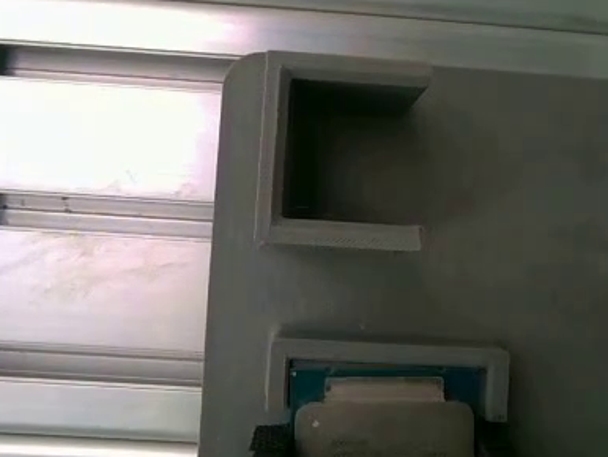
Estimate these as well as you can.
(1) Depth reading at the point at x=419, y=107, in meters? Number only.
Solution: 0.162
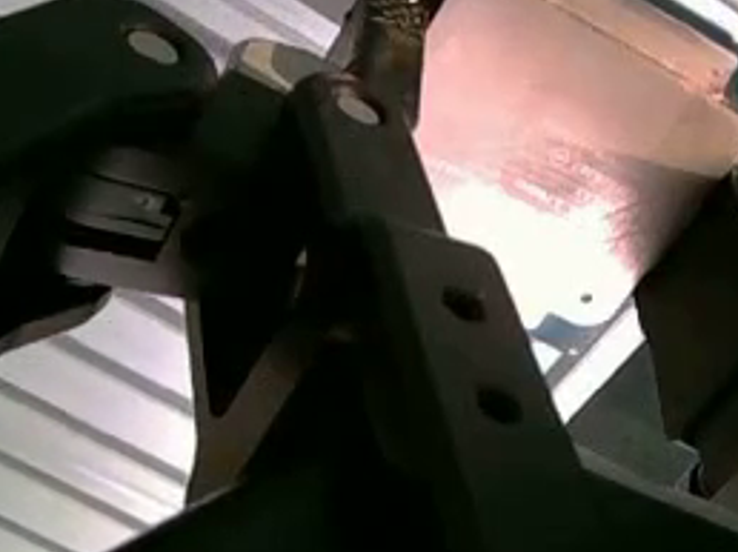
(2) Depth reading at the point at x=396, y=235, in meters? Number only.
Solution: 0.090
